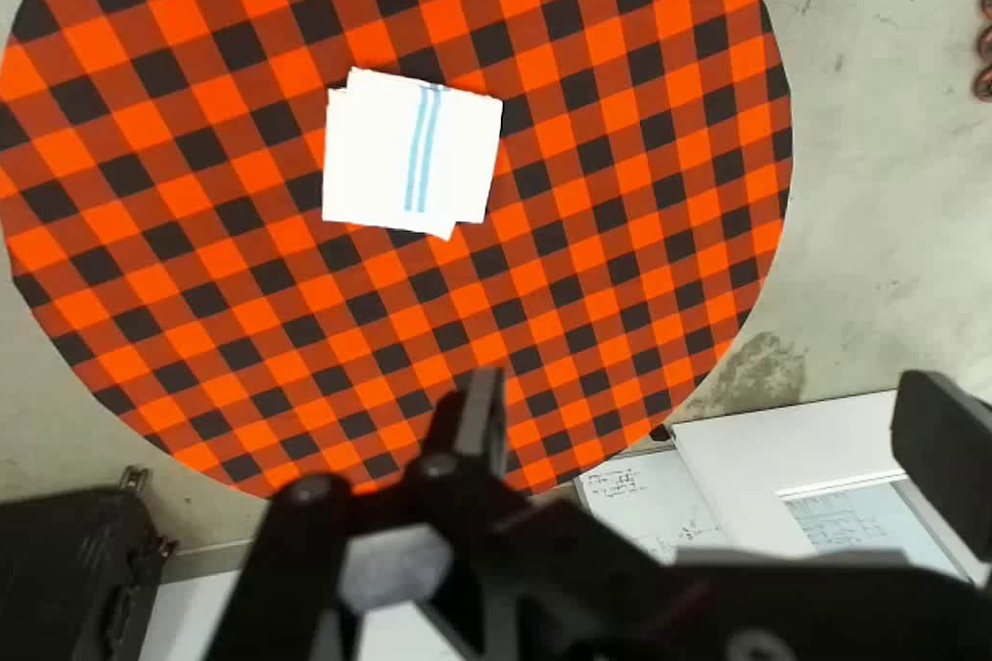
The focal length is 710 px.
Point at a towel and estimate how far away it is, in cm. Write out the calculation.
Pixel: (410, 128)
Opposite edges: (326, 141), (492, 168)
Size in pixels = sqrt((492 - 326)**2 + (168 - 141)**2) = 168 px
Physical size ~ 18.0 cm
Depth = focal length * physical size / size in pixels = 710 * 18.0 / 168 = 76.1 cm
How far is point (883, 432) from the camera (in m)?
2.044
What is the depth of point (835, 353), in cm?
202.3
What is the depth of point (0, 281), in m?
1.411
